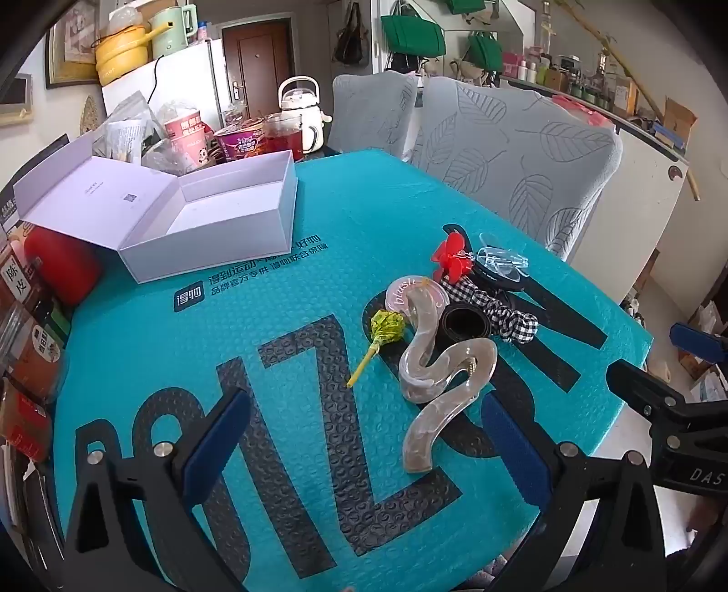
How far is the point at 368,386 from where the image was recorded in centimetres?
19.3

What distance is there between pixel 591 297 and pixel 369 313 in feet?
0.785

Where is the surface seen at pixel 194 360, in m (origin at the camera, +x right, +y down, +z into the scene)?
(-0.145, 0.045, 0.207)

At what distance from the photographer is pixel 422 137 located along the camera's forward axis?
1.741 feet

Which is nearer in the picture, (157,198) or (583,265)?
(157,198)

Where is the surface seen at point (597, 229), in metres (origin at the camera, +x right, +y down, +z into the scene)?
(1.219, -0.409, 1.025)

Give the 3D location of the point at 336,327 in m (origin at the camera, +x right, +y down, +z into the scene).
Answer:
(-0.022, 0.016, 0.228)

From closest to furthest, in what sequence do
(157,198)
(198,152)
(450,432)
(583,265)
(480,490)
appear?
(480,490) → (450,432) → (157,198) → (198,152) → (583,265)

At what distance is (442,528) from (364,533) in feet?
0.151

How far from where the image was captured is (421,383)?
0.156 m

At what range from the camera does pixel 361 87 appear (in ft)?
2.476

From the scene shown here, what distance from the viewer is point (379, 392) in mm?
189

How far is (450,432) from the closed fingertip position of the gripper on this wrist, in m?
0.083

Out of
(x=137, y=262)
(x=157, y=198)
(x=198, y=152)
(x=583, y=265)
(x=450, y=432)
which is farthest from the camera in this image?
(x=583, y=265)

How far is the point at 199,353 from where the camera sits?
0.213 m

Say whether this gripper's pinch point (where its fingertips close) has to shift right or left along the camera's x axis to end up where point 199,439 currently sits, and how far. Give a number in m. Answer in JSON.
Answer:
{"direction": "left", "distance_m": 0.050}

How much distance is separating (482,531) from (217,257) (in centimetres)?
34.8

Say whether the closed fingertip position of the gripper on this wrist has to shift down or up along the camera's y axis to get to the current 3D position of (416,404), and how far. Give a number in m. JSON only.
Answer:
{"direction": "down", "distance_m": 0.031}

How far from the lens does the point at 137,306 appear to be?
25.4cm

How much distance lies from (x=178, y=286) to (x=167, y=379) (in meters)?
0.125

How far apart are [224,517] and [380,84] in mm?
1044

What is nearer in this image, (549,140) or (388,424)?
(388,424)

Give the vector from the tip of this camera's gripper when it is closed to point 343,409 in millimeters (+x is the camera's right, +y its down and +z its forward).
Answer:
(-13, 34, 50)

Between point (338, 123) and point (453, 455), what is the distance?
106.6 cm

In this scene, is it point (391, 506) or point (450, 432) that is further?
point (450, 432)

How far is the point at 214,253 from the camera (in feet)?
0.917

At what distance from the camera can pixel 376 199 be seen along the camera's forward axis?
0.375 m
